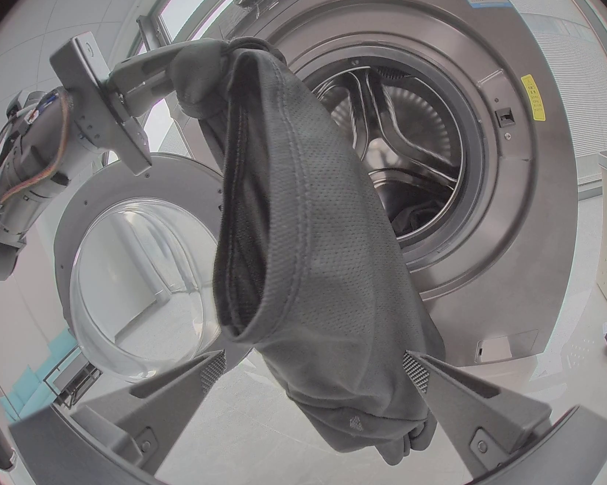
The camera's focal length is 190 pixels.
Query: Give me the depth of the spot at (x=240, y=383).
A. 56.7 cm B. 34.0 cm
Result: A.
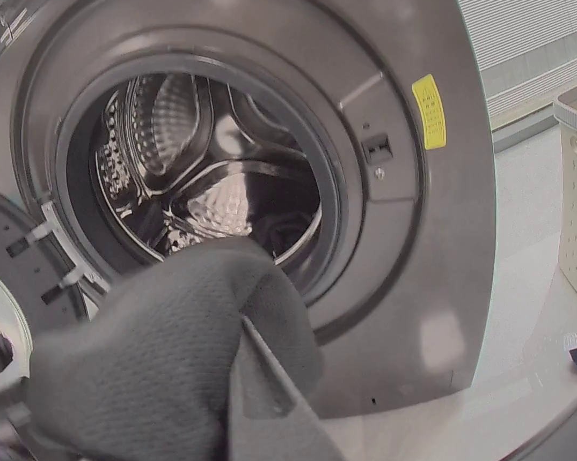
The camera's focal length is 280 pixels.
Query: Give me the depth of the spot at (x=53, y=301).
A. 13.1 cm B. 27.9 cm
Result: B.
